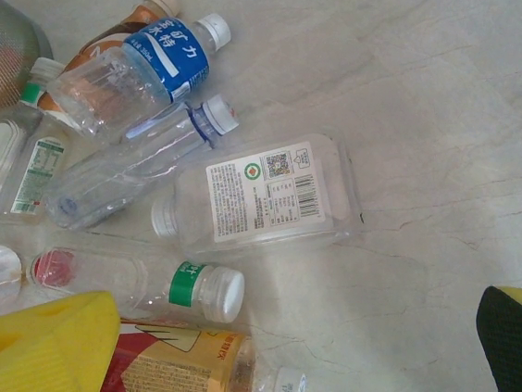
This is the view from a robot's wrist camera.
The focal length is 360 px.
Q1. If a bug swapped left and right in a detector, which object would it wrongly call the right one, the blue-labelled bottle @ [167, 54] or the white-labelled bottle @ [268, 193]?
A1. The blue-labelled bottle.

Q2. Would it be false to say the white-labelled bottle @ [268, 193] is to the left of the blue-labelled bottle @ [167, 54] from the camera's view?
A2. Yes.

